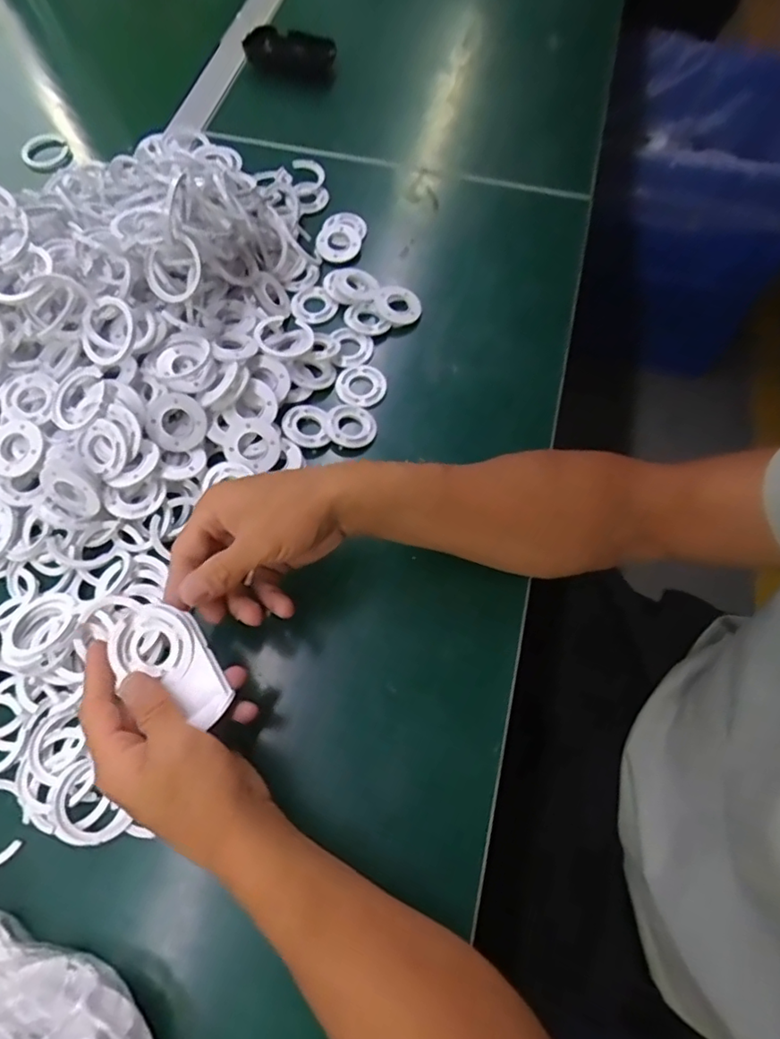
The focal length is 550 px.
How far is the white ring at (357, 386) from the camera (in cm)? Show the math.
Edge pixels: (334, 386), (386, 386)
Real size ≈ 4.6 cm
Size in the image = 386 - 334 = 52 px
Distance = focal length × real size / size in the image = 550 × 4.6 / 52 = 48.7 cm
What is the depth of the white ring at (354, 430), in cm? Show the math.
Edge pixels: (326, 427), (377, 427)
Real size ≈ 4.3 cm
Size in the image = 377 - 326 = 51 px
Distance = focal length × real size / size in the image = 550 × 4.3 / 51 = 46.4 cm
